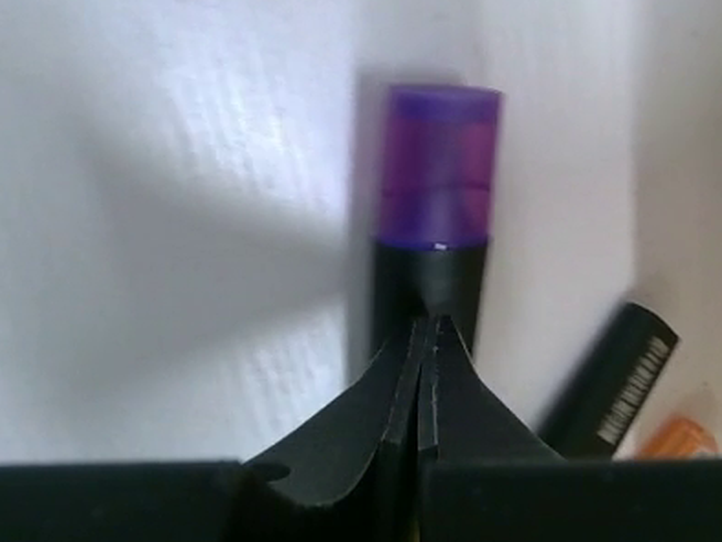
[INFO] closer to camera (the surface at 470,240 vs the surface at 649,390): The surface at 470,240.
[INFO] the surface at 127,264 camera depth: 13.8 centimeters.
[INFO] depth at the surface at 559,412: 20.0 centimeters.
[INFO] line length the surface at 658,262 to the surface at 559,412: 5.3 centimeters.
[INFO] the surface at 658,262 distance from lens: 20.5 centimeters.
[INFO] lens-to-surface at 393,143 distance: 14.4 centimeters.
